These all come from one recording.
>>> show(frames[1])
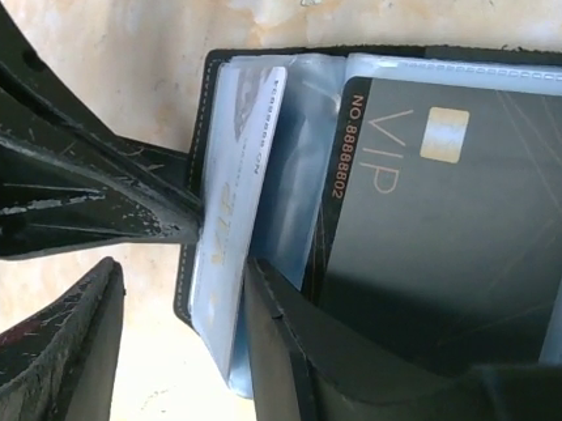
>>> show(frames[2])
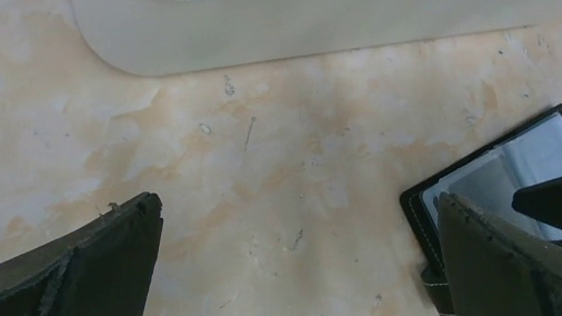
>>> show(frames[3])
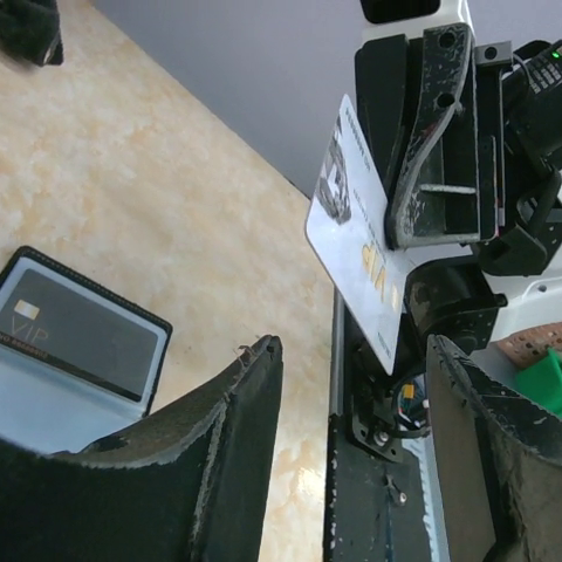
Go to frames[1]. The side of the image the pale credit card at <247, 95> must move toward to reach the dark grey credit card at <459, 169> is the right.
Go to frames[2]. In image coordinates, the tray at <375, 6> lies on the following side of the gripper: right.
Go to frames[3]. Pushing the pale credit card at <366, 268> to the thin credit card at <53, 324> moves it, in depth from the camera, farther
